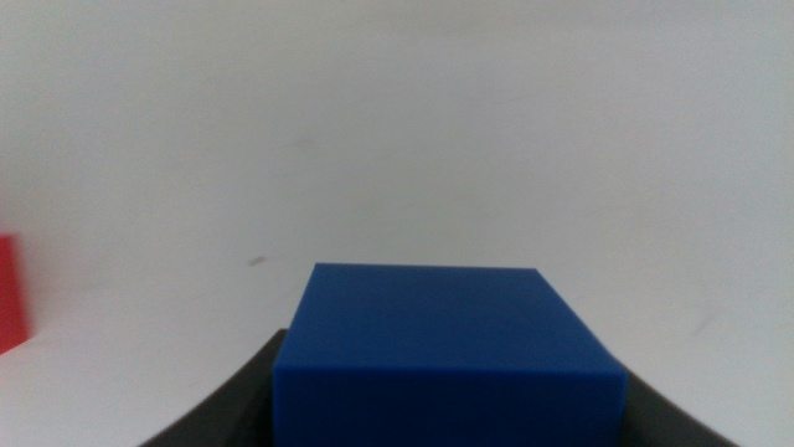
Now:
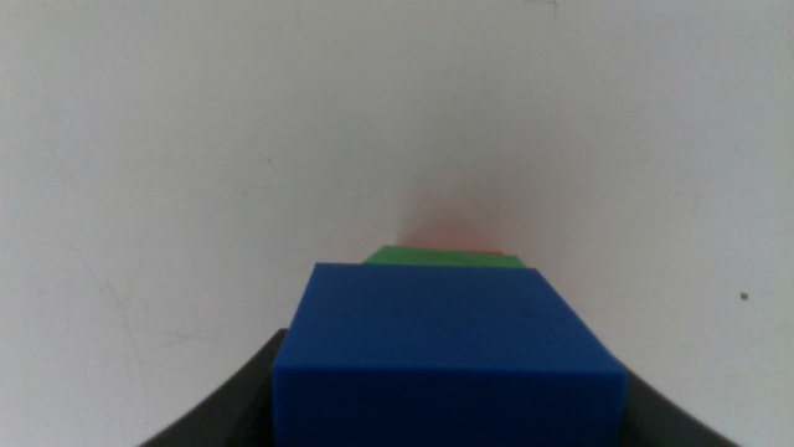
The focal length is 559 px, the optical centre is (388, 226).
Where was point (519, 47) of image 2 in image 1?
[24, 23]
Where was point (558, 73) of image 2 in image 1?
[65, 47]
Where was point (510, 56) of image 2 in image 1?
[17, 32]
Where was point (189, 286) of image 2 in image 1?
out of view
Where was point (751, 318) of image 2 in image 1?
[270, 274]
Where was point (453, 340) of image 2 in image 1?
on the gripper
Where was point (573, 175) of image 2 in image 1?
[91, 148]
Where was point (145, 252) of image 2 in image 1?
out of view
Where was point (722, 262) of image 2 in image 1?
[239, 224]
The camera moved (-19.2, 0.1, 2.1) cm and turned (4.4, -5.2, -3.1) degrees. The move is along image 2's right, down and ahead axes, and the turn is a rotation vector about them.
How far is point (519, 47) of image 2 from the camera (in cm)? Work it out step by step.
In image 1: (24, 23)
Lens distortion: small
Corrected for the turn = (24, 23) rotated by (-4.4, 5.2, 3.1) degrees = (109, 63)
Shift in x = 109 - 519 = -410 px
Pixels from centre = 109 - 388 = -279 px
Depth = (focal length × move right - pixels from centre × move ahead) / shift = (559 × (-19.2) - (-279) × 2.1) / (-410) = (-10732.8 - (-585.9)) / (-410) = -10146.9 / (-410) = 24.7 cm
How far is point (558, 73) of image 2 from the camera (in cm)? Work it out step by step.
In image 1: (65, 47)
Lens distortion: small
Corrected for the turn = (65, 47) rotated by (-4.4, 5.2, 3.1) degrees = (144, 86)
Shift in x = 144 - 558 = -414 px
Pixels from centre = 144 - 388 = -244 px
Depth = (focal length × move right - pixels from centre × move ahead) / shift = (559 × (-19.2) - (-244) × 2.1) / (-414) = (-10732.8 - (-512.4)) / (-414) = -10220.4 / (-414) = 24.7 cm
